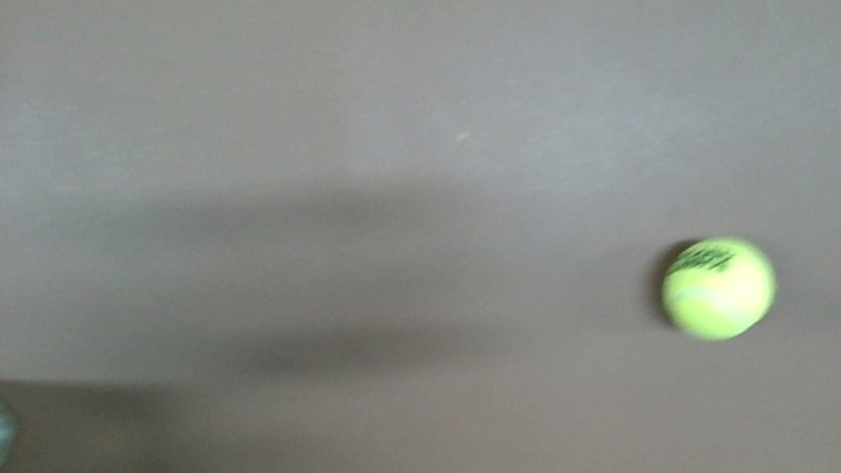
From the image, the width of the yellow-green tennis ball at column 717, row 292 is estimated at 0.07 m.
